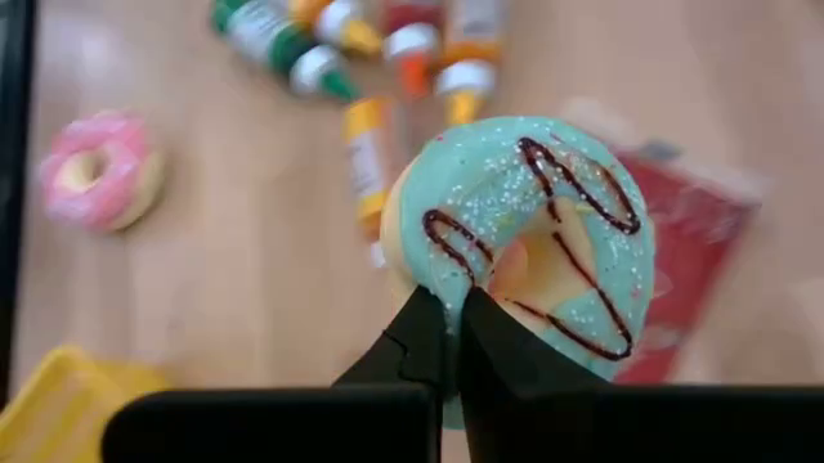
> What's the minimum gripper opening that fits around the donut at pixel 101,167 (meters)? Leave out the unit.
0.08
